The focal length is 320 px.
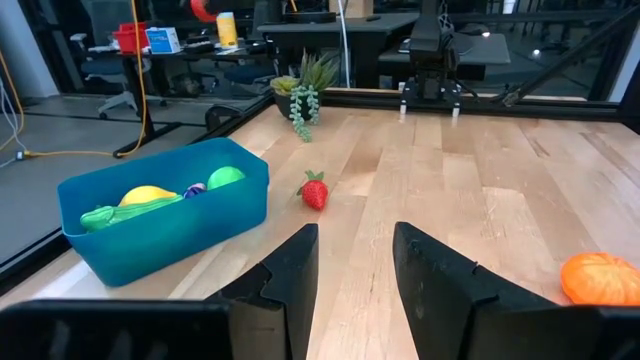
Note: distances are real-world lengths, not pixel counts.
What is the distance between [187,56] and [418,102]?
1.779 metres

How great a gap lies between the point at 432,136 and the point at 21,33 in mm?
4715

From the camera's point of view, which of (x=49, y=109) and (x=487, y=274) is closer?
(x=487, y=274)

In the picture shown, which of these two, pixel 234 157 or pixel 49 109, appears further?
pixel 49 109

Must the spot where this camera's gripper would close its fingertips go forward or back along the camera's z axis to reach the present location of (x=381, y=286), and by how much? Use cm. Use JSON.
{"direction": "forward", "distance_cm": 16.9}

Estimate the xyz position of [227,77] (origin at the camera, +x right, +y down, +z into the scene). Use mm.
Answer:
(-903, -1000, 3048)

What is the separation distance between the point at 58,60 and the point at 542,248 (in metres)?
4.871

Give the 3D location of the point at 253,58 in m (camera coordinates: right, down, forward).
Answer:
(-0.441, -0.792, 2.047)

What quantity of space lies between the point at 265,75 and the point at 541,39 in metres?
2.733

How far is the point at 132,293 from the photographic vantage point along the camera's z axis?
28.3cm

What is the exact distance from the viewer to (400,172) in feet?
1.498

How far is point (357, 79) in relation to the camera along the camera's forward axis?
101.2 cm

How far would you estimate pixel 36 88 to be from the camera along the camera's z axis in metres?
3.666

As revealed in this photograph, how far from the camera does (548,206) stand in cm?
37.2

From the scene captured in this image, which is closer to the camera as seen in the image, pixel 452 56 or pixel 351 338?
pixel 351 338

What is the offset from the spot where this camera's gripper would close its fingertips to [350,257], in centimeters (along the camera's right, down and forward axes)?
(1.6, 5.2, 20.1)

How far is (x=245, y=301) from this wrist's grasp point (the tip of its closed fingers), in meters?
0.057

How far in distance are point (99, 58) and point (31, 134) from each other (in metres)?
1.153

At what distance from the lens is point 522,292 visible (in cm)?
6.3

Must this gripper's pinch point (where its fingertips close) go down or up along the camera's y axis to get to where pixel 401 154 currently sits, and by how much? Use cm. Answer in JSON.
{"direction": "up", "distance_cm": 6.4}

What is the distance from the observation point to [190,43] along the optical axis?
217.0 centimetres

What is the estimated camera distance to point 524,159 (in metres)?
0.477

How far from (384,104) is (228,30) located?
1.772 meters

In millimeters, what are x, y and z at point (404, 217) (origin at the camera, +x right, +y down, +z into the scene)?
(91, 38, 363)

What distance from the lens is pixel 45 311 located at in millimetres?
35

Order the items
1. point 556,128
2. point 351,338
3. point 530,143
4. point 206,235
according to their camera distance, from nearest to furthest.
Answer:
point 351,338, point 206,235, point 530,143, point 556,128

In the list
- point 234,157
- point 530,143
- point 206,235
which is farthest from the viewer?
point 530,143
